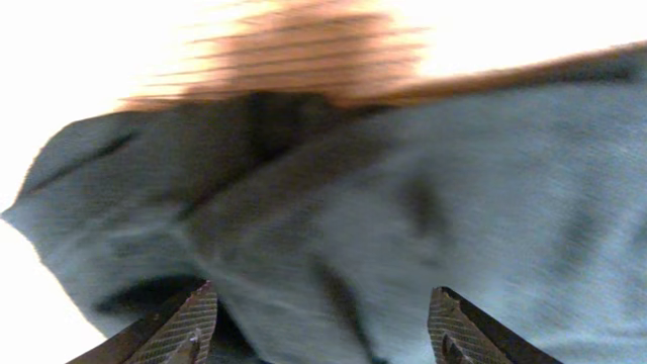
> gripper axis vs the black garment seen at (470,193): inside 3 cm? Reply YES or NO.
NO.
> From this vantage point, how far off is the black garment? A rough figure will do. Answer in a sentence.
The distance from the camera to the black garment is 13 cm.
